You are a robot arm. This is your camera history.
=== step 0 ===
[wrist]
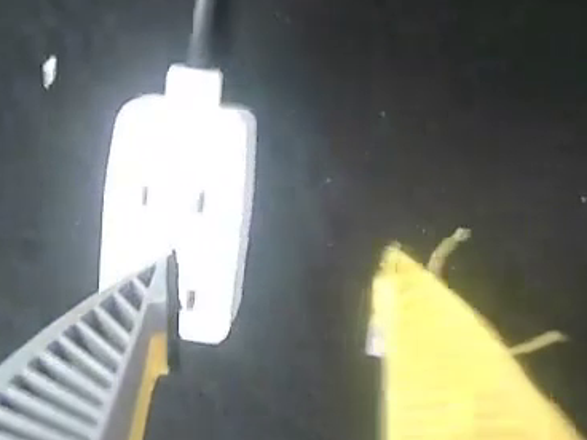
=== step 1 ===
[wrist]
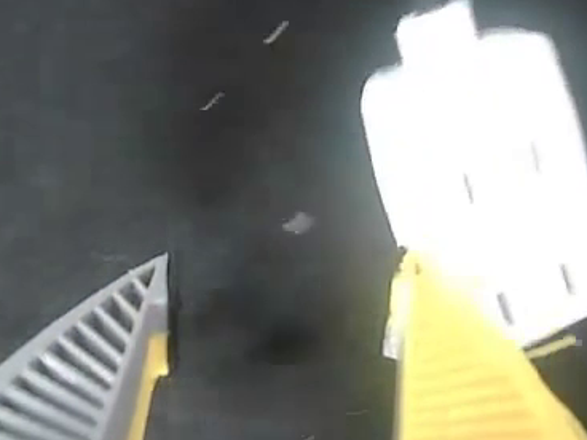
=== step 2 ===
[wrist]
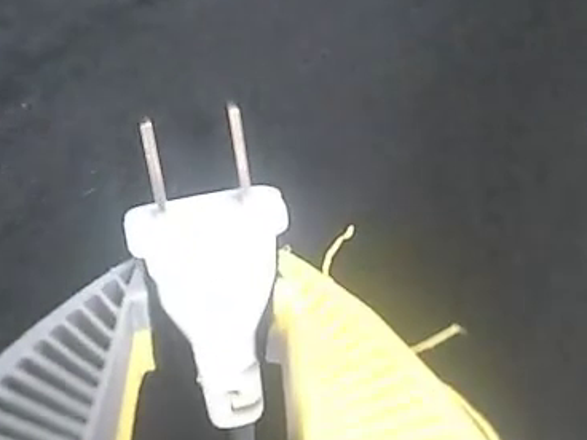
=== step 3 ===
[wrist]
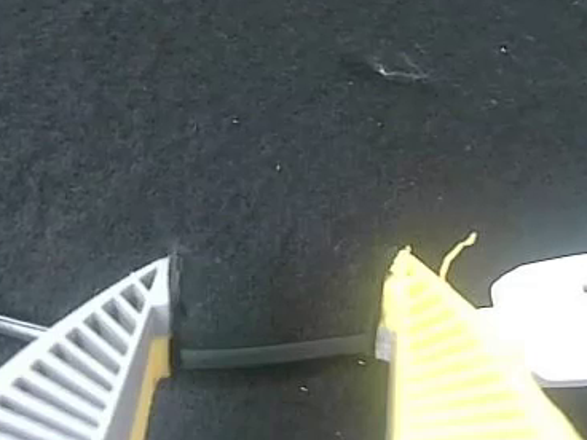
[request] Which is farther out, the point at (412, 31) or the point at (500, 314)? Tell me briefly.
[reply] The point at (412, 31), by depth.
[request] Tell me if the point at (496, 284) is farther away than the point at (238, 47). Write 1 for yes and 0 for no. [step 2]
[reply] 1
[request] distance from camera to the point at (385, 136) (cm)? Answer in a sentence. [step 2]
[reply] I'd say 12.8 cm.
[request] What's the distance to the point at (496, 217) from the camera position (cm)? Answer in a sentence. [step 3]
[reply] I'd estimate 20.0 cm.
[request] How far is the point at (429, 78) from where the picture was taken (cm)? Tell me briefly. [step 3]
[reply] Maybe 21.6 cm.
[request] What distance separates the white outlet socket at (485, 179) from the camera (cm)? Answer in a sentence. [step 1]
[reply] It's roughly 12.7 cm from the lens.
